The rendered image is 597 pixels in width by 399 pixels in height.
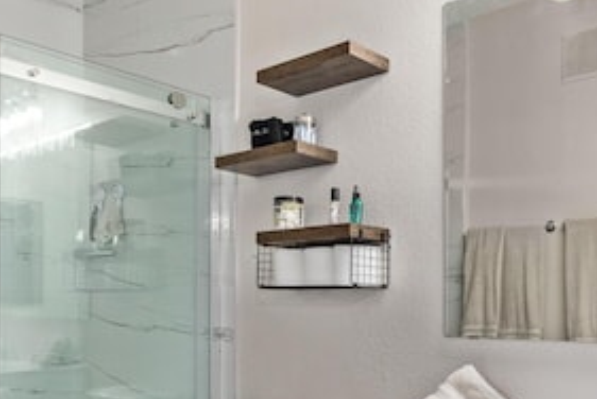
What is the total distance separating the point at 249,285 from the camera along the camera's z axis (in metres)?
2.30

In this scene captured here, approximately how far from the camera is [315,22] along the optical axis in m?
2.20

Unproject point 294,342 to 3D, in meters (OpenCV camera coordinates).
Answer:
(-0.01, 0.47, 2.10)

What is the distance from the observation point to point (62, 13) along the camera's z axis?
10.8 feet

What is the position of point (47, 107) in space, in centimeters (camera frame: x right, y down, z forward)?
(-71, -25, 212)

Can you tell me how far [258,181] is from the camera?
90.9 inches

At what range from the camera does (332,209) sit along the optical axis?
1953mm

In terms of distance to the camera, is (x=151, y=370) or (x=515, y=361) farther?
(x=151, y=370)

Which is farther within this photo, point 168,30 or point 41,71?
point 168,30

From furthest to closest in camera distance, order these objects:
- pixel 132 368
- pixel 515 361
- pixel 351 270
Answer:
1. pixel 132 368
2. pixel 351 270
3. pixel 515 361

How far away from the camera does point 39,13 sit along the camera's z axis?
3.21m

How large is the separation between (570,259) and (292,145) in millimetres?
891

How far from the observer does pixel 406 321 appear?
5.86 feet

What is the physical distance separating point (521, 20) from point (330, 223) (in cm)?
77

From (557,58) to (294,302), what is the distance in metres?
1.10

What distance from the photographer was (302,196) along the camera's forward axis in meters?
2.14

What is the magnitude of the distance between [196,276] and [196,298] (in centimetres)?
8

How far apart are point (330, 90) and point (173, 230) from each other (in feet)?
2.41

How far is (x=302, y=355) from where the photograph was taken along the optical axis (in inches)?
81.3

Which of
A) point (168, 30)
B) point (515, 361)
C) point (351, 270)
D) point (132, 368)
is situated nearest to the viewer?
point (515, 361)

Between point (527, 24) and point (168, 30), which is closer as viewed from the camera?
point (527, 24)

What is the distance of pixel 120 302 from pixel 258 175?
618 millimetres

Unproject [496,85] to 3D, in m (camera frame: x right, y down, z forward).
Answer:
(0.52, -0.29, 1.68)
